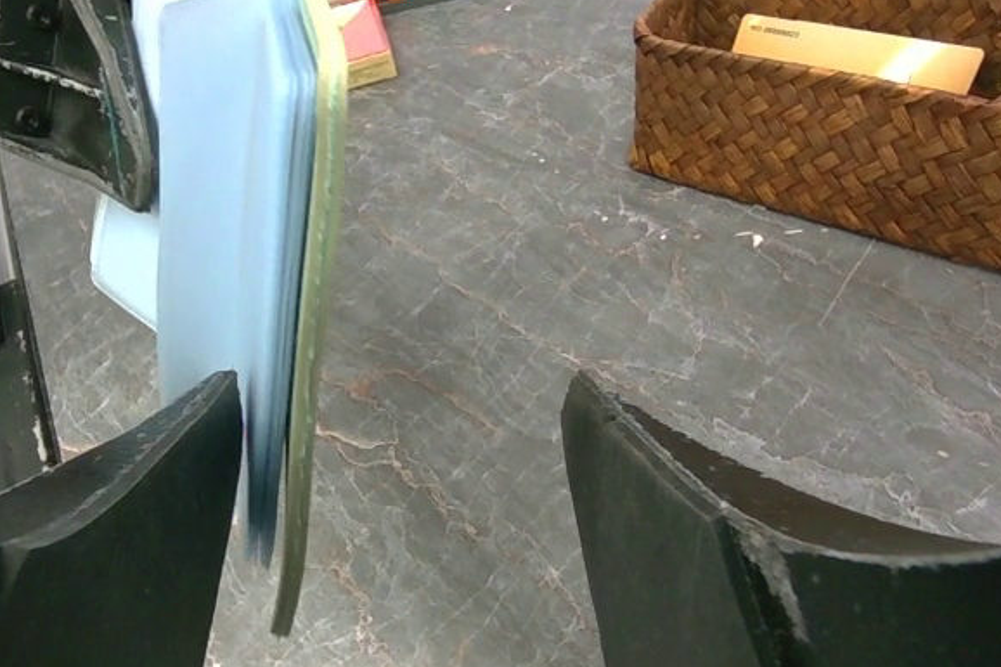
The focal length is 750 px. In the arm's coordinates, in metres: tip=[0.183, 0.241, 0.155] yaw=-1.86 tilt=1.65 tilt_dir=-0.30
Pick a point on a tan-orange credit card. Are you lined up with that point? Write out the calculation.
Tan-orange credit card: at (917, 63)
Where the gripper would land if lowered vertically: (486, 644)
Offset right in the image ≈ 0.228 m
Offset up in the image ≈ 0.235 m
Image right, in the arm's axes = (cos(yaw), sin(yaw)) = (cos(-1.86), sin(-1.86)) = (-0.285, -0.958)
Image up, in the arm's axes = (-sin(yaw), cos(yaw)) = (0.958, -0.285)
Move = offset right × image right + offset up × image up = 0.228 × (-0.285, -0.958) + 0.235 × (0.958, -0.285) = (0.160, -0.285) m
Target = tip + move = (0.183, 0.241) + (0.160, -0.285) = (0.343, -0.044) m
Distance to move = √(0.160² + (-0.285)²) = 0.327 m
Lined up (within 0.02 m)? 0.327 ≥ 0.02, so no
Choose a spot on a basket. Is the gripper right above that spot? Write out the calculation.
Basket: at (972, 177)
Where the gripper would land if lowered vertically: (486, 644)
Offset right in the image ≈ 0.207 m
Offset up in the image ≈ 0.144 m
Image right, in the arm's axes = (cos(yaw), sin(yaw)) = (cos(-1.86), sin(-1.86)) = (-0.285, -0.958)
Image up, in the arm's axes = (-sin(yaw), cos(yaw)) = (0.958, -0.285)
Move = offset right × image right + offset up × image up = 0.207 × (-0.285, -0.958) + 0.144 × (0.958, -0.285) = (0.079, -0.239) m
Target = tip + move = (0.183, 0.241) + (0.079, -0.239) = (0.262, 0.002) m
Distance to move = √(0.079² + (-0.239)²) = 0.252 m
Lined up (within 0.02 m)? 0.252 ≥ 0.02, so no
